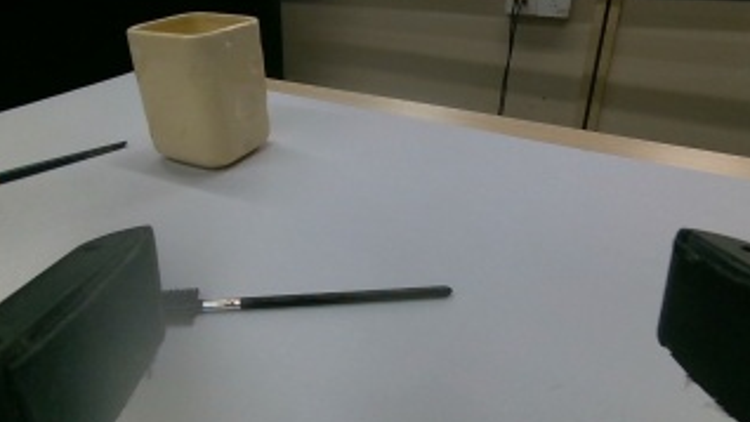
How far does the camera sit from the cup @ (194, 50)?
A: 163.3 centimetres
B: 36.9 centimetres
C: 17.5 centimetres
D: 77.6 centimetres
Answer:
B
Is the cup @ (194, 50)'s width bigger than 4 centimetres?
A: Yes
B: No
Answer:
A
